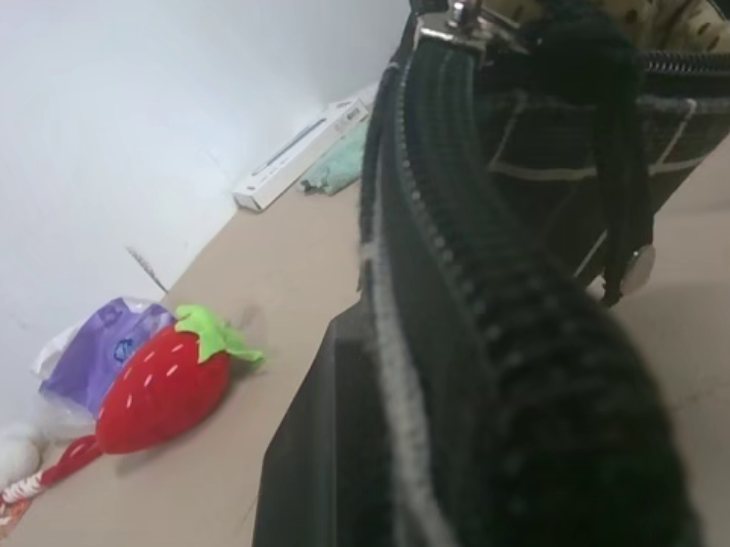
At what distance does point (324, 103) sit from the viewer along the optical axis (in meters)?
0.895

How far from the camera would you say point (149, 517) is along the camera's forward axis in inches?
12.78

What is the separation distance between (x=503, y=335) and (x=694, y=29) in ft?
0.273

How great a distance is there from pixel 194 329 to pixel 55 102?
401 millimetres

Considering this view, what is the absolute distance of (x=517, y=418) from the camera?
0.047m

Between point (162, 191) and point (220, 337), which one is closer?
point (220, 337)

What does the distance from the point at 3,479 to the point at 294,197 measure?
1.252ft

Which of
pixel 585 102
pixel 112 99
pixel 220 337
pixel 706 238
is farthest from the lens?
pixel 112 99

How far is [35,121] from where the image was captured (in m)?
0.603

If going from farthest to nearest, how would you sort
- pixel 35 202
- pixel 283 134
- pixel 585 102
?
1. pixel 283 134
2. pixel 35 202
3. pixel 585 102

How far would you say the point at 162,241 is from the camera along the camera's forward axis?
68.2cm

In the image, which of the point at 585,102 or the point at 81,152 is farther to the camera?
the point at 81,152

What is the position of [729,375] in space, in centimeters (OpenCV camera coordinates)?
(11.1, 3.1, 18.3)

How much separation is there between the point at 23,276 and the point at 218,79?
35.8cm

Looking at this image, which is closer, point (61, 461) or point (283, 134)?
point (61, 461)

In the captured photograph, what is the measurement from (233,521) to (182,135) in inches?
21.85

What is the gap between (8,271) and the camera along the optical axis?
561 millimetres

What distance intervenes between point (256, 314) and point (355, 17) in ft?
2.258

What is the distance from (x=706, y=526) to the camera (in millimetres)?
153

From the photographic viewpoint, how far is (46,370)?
0.471 m

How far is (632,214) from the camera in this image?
97mm

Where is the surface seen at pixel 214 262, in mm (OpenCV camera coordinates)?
(-165, -12, 644)

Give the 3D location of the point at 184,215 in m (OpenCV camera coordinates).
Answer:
(-0.217, -0.069, 0.706)
